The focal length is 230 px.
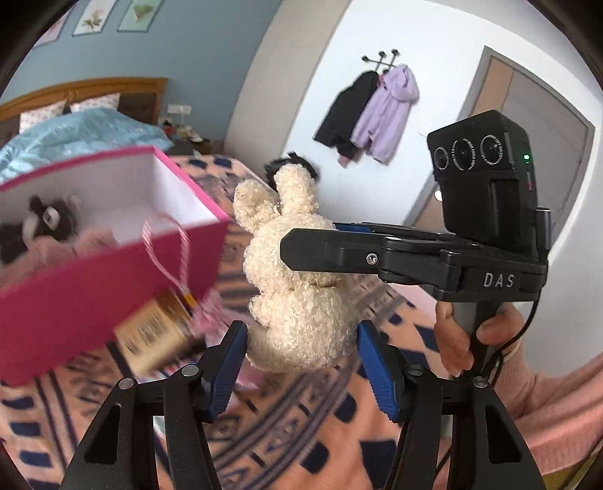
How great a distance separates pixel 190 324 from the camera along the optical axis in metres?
0.177

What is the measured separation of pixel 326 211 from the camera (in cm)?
172.6

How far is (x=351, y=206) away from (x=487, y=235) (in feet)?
5.098

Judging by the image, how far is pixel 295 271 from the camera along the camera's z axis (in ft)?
0.359

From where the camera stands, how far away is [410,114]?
1120 mm

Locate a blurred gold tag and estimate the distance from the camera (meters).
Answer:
[158,327], 0.168 meters

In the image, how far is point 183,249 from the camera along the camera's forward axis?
188 mm

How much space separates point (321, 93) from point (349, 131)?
518 millimetres

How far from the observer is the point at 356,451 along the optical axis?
0.552 feet

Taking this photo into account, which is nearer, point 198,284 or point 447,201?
point 447,201

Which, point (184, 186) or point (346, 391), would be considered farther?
point (184, 186)

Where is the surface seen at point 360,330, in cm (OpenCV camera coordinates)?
(2.8, 3.1, 10.8)

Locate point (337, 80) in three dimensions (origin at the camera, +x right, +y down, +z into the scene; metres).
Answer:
(0.253, -1.396, 1.323)

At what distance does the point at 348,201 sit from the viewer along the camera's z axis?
1597 mm

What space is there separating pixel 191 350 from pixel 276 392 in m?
0.091

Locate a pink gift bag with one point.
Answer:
[94, 264]

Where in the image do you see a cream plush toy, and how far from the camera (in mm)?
[298, 279], 111 mm

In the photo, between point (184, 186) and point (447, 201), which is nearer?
point (447, 201)

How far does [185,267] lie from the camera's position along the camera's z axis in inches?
7.94

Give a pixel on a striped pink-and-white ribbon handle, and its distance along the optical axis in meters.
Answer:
[184, 259], 0.195 meters

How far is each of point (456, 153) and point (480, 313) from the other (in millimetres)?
108
